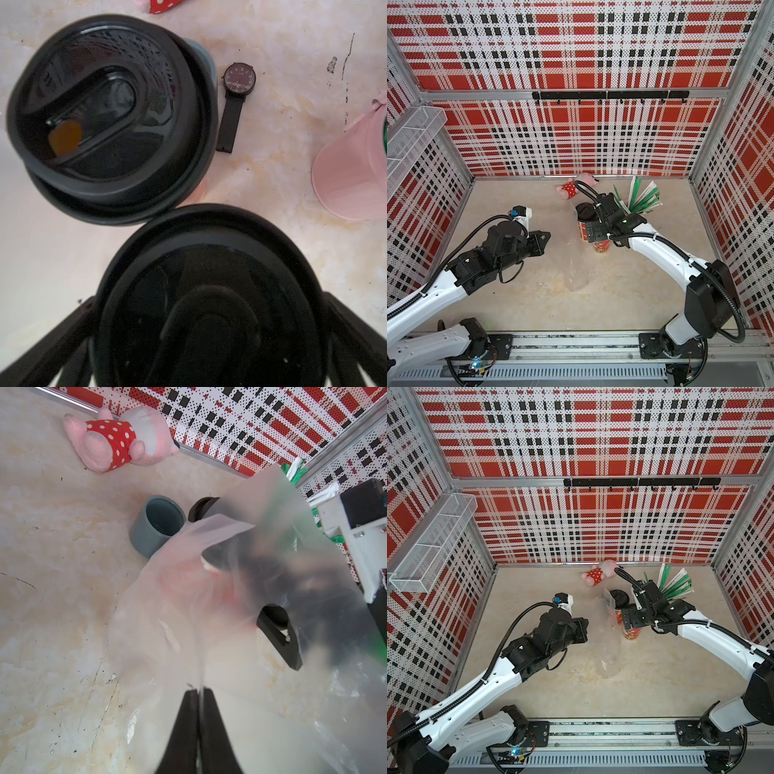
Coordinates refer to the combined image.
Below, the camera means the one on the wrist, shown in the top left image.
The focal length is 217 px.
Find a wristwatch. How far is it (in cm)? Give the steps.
Position in the image: (234, 100)
Edge pixels: (232, 147), (240, 63)
Apparent size = √((240 - 232)² + (147 - 63)²) = 84 px
Actual size ≈ 10.2 cm
Distance = focal length × actual size / apparent size = 217 × 10.2 / 84 = 26.3 cm
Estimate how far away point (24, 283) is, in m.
0.257
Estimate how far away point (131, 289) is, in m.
0.081
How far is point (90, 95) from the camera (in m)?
0.088
